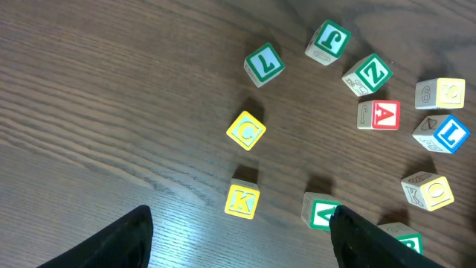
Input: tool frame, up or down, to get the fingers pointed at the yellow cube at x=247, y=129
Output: Down
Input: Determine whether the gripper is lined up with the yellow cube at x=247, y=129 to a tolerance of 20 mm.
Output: No
